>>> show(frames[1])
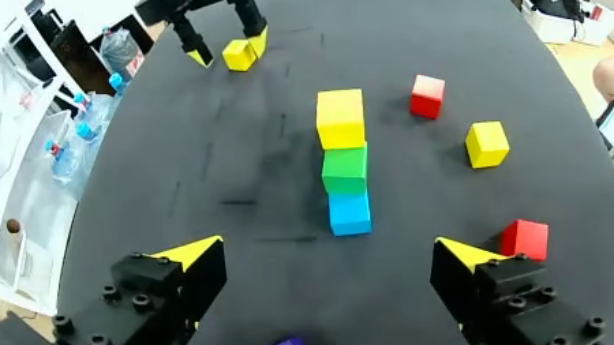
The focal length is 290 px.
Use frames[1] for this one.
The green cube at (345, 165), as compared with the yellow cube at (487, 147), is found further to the left in the image.
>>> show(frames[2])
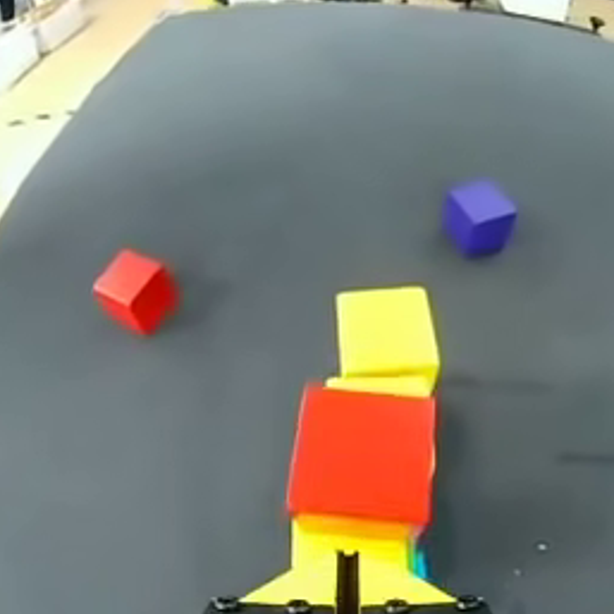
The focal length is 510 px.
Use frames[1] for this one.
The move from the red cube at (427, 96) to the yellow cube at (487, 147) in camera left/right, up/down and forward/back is 4 cm to the right, 5 cm down and 4 cm back.
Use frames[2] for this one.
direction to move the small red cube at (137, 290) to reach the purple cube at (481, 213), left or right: right
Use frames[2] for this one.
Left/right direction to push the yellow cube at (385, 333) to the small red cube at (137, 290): left.
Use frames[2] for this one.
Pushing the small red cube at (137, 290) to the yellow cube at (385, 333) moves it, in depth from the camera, closer
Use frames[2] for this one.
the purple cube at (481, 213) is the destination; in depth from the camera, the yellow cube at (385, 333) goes farther
